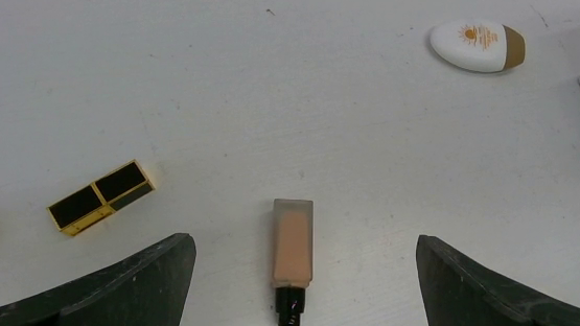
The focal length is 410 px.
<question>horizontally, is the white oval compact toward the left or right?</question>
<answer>Right</answer>
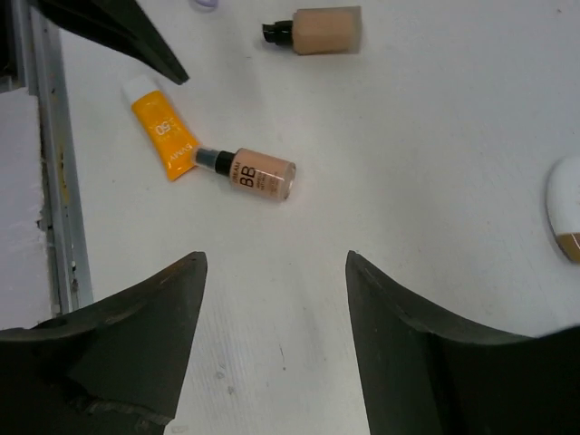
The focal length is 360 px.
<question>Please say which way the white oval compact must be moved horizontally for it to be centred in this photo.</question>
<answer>Left</answer>
